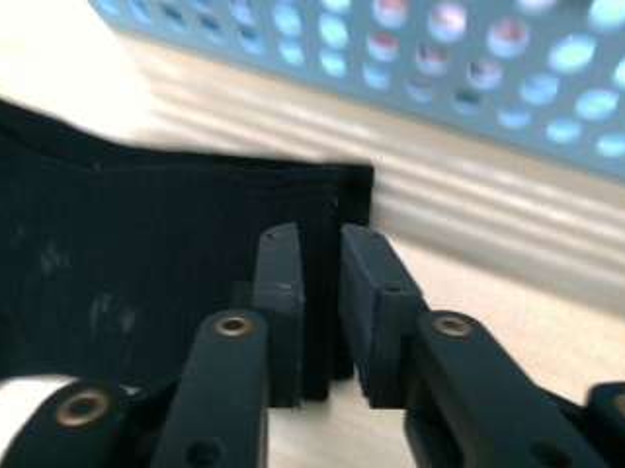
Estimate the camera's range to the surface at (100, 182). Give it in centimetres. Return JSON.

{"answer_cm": 15.5}

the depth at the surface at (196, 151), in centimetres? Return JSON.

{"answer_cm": 16.1}

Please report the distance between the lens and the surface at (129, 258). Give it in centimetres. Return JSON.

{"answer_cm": 14.1}

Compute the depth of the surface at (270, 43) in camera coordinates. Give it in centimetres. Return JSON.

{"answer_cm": 14.4}

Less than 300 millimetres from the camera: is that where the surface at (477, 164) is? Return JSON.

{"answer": true}

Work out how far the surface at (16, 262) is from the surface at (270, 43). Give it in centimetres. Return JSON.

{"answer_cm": 11.9}

